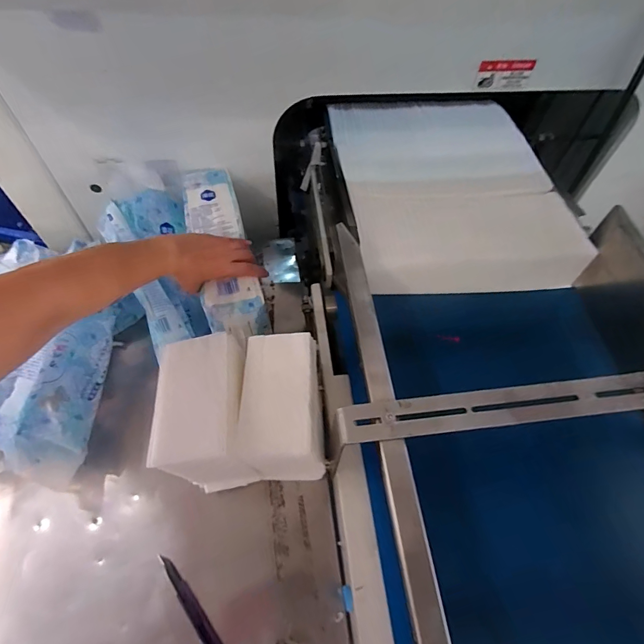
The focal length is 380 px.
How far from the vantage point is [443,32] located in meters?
0.56

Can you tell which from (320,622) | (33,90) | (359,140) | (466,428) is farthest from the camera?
(359,140)

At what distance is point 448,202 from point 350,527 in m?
0.56

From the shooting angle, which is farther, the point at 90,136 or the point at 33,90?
the point at 90,136

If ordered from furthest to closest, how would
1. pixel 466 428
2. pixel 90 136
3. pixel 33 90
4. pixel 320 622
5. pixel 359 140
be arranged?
pixel 359 140 > pixel 90 136 > pixel 33 90 > pixel 320 622 > pixel 466 428

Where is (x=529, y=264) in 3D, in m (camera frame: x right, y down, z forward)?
(0.338, -0.093, 0.626)

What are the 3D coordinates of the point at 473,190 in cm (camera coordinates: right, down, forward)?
(28.2, -24.4, 71.3)

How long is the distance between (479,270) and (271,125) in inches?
17.06

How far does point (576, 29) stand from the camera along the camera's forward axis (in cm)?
57.9

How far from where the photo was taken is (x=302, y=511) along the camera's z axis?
1.835 feet

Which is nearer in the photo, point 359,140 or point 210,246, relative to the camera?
point 210,246

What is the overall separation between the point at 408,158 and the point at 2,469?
84.7cm

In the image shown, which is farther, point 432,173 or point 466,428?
point 432,173

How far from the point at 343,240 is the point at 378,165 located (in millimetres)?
281

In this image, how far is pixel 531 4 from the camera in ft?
1.77

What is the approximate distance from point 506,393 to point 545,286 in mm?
352

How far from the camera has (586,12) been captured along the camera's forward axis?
1.824ft

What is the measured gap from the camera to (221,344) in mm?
485

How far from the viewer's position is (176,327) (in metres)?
0.61

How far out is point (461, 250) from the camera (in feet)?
2.05

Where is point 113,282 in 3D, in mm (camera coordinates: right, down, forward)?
(-223, -43, 412)

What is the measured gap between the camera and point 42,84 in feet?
1.90

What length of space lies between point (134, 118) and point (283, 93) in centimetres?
25.4
